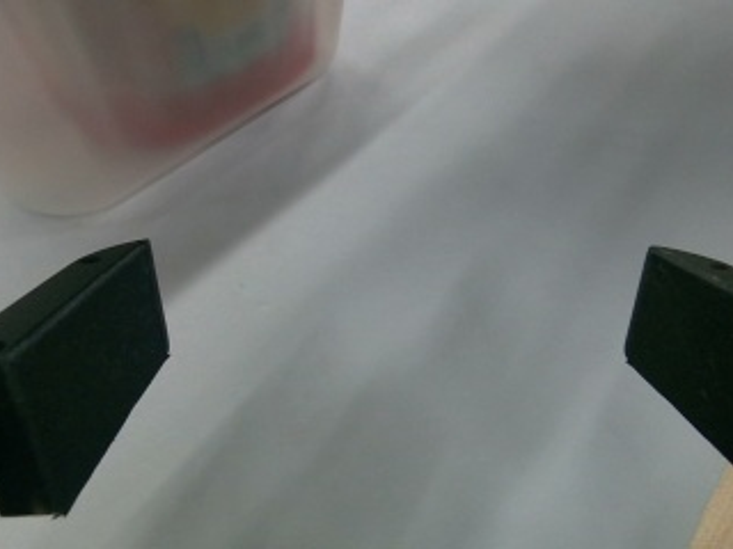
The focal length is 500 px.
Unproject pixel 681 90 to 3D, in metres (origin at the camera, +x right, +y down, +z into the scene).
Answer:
(0.132, -0.077, 0.208)

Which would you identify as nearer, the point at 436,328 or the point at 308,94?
the point at 436,328

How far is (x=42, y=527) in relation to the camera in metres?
0.111

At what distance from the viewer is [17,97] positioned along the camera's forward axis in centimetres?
11.6

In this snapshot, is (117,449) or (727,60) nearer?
(117,449)

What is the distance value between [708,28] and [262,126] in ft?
0.701

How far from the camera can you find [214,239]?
0.158m

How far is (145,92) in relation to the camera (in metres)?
0.139

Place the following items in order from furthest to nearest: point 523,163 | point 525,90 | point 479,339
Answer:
1. point 525,90
2. point 523,163
3. point 479,339

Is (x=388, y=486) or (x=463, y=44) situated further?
(x=463, y=44)

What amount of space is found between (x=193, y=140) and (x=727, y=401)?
160 millimetres

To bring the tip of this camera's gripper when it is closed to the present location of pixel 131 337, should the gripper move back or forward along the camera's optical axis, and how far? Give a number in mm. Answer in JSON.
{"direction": "back", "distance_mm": 36}

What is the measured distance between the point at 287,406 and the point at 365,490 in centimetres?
2.9

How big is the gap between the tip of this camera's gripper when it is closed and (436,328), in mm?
38

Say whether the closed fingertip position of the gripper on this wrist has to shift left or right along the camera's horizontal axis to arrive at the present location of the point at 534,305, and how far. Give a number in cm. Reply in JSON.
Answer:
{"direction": "right", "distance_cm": 4.2}

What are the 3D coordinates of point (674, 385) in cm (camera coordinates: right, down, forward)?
(5.0, 1.8, 8.0)

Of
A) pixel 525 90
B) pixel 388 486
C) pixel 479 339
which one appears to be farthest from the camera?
pixel 525 90

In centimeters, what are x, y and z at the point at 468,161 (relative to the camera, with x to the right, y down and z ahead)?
(3.7, -4.1, 18.1)

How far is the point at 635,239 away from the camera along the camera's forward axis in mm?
166

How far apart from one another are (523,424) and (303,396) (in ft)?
0.193

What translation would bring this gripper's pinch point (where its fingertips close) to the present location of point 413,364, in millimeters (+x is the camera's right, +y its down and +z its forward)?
(4, 23, 28)

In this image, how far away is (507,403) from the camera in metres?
0.135

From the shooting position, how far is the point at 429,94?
198 millimetres

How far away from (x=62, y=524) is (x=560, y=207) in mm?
170

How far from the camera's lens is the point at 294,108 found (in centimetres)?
19.0

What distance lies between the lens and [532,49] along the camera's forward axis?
0.713 ft
